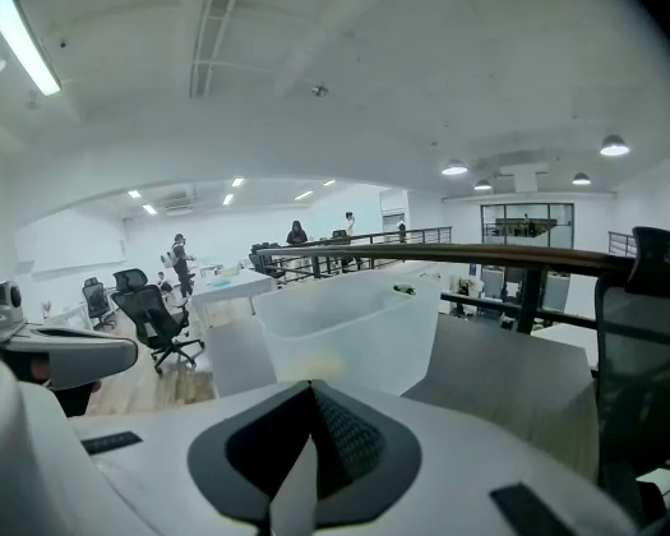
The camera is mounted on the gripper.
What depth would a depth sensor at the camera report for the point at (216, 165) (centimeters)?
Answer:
It's about 212 cm away.
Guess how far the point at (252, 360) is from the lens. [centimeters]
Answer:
The depth is 52 cm.
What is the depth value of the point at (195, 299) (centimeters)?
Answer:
Its depth is about 143 cm.
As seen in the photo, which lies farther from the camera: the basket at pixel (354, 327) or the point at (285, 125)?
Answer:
The point at (285, 125) is farther.
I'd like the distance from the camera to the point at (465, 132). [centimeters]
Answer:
Looks like 323 cm.
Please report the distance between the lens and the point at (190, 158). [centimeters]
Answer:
Close to 190 cm.
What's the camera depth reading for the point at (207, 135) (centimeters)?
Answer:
192 cm from the camera.
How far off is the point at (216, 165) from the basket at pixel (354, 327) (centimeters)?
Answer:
~284 cm
